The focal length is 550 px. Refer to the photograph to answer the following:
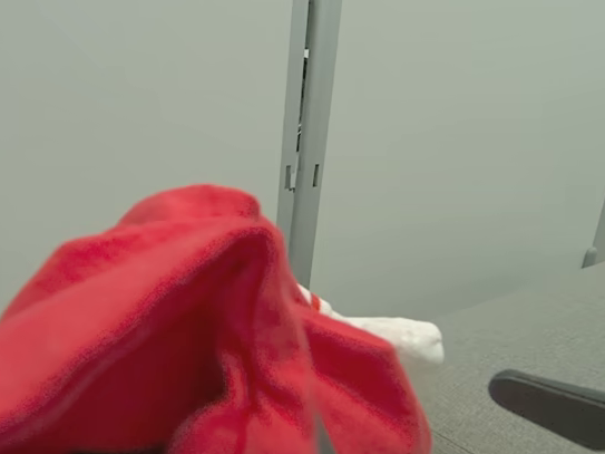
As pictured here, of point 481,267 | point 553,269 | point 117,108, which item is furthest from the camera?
point 553,269

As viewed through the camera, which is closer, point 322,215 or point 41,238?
point 41,238

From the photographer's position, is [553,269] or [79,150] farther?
[553,269]

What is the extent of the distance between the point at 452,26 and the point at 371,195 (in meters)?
0.301

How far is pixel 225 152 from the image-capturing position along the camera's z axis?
2.376 ft

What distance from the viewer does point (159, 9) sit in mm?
607

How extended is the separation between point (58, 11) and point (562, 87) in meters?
1.030

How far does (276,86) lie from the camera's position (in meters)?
0.754

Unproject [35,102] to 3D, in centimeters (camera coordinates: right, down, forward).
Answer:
(-27.9, -13.4, 53.7)

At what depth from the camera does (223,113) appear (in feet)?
2.316

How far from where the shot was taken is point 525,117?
116.8cm

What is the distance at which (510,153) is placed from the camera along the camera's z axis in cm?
117.0

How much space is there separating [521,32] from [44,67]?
872 millimetres

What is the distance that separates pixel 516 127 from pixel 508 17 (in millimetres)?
214

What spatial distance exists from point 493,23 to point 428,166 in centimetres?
26.4

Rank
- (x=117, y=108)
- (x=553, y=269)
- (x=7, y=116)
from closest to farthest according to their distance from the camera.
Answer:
(x=7, y=116) < (x=117, y=108) < (x=553, y=269)

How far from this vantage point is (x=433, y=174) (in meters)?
1.030

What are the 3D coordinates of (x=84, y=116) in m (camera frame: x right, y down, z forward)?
(-0.240, -0.125, 0.578)

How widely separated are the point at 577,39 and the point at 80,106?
1.036 m

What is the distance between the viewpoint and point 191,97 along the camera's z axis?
66.7 cm

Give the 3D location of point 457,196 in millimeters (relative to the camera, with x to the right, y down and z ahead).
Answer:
(282, -56, 1095)

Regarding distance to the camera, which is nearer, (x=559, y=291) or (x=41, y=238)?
(x=41, y=238)

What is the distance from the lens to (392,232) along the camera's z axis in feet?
3.292
